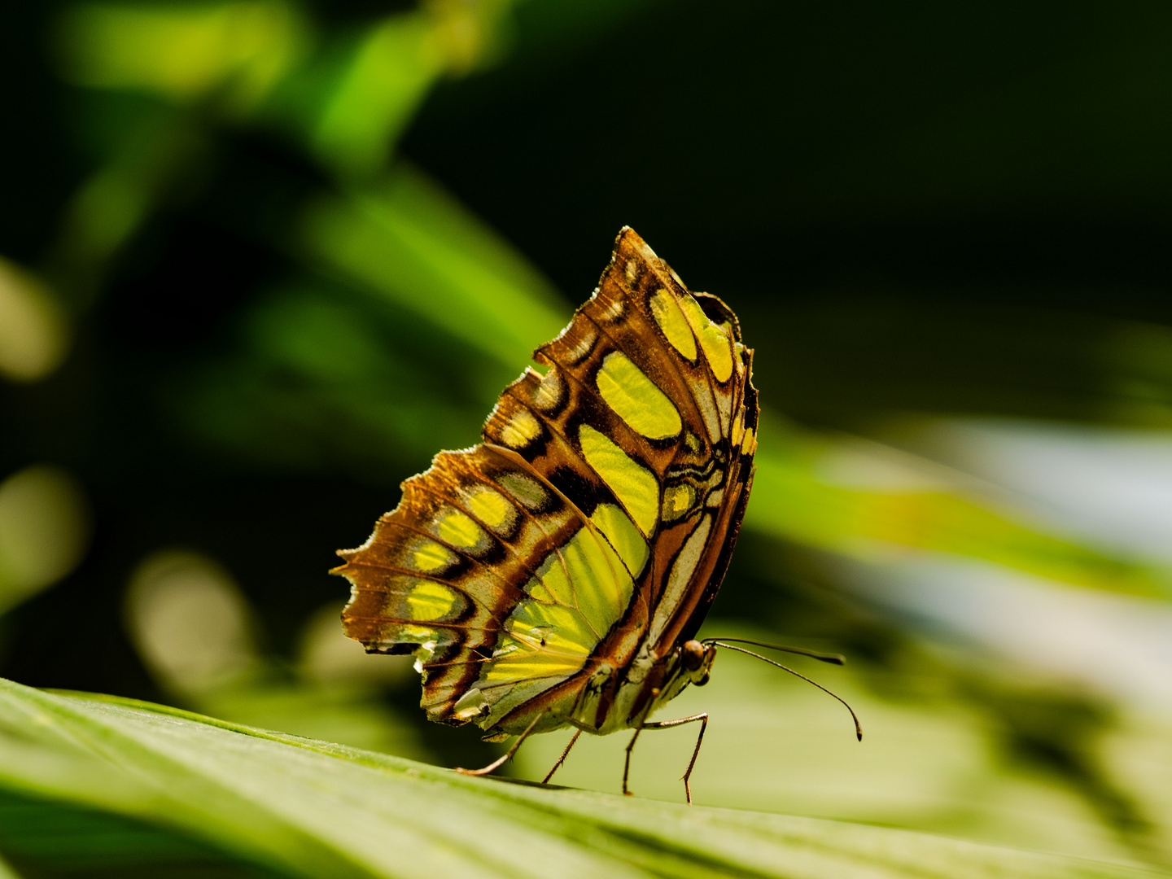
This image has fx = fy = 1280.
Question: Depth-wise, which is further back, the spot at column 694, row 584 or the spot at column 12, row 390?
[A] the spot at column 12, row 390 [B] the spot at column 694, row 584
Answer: [A] the spot at column 12, row 390

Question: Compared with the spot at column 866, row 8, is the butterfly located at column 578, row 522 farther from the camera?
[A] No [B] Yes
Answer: [A] No

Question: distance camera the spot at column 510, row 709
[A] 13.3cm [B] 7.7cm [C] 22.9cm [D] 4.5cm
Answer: [A] 13.3cm

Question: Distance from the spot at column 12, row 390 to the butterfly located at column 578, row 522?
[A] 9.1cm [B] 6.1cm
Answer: [A] 9.1cm

